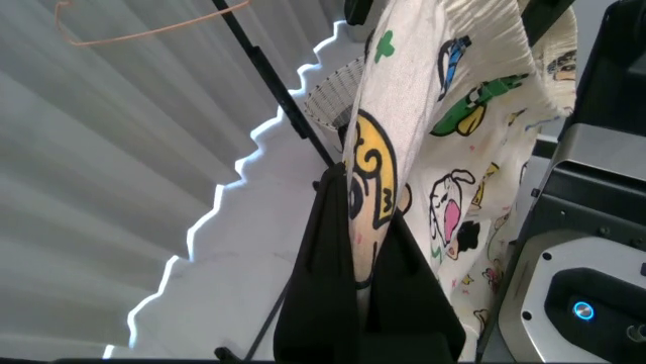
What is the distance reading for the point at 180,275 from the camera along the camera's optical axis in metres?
1.36

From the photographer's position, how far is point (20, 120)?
83.4 cm

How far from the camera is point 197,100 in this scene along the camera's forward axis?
1234 millimetres

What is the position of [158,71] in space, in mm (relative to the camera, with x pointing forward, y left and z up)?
(1088, 539, 373)

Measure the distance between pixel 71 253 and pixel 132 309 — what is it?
1.165ft

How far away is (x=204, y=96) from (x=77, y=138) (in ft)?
1.47

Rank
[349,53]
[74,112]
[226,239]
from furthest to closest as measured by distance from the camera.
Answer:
[349,53], [226,239], [74,112]

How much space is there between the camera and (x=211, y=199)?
1399mm

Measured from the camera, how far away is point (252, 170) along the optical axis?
151.1cm

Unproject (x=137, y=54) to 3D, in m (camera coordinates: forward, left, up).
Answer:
(1.021, 0.574, 0.404)

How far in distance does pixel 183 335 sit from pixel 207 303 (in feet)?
0.45

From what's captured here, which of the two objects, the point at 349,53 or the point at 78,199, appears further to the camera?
the point at 349,53

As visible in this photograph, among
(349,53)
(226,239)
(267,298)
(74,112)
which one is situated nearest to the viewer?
(74,112)

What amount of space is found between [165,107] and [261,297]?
756mm

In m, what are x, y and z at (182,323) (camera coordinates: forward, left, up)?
(1.250, 0.531, -0.534)

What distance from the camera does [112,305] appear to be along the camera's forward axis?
1180mm

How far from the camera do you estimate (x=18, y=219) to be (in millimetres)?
888

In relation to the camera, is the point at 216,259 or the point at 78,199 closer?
the point at 78,199

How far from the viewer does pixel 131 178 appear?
1.11m

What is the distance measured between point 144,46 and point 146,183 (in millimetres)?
457

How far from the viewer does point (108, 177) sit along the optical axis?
1049 millimetres

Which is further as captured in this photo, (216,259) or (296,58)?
(296,58)

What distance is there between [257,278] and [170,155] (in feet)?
1.85
